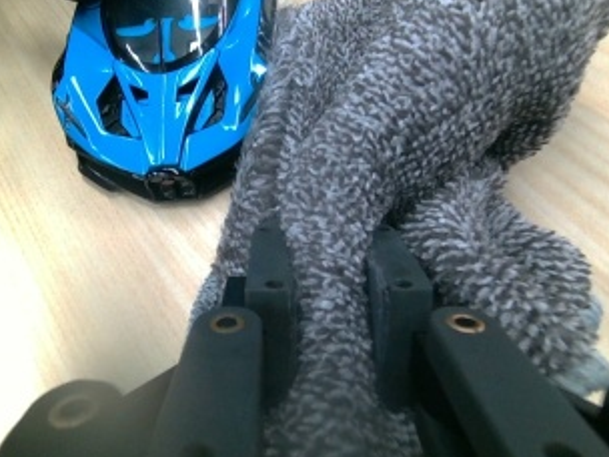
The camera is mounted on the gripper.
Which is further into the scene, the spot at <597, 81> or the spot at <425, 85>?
spot at <597, 81>
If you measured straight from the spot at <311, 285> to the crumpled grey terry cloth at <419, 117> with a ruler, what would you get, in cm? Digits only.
4
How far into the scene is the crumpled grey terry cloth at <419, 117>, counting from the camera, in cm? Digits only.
8
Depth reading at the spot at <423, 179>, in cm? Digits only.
9
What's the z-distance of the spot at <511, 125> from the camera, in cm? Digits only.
10
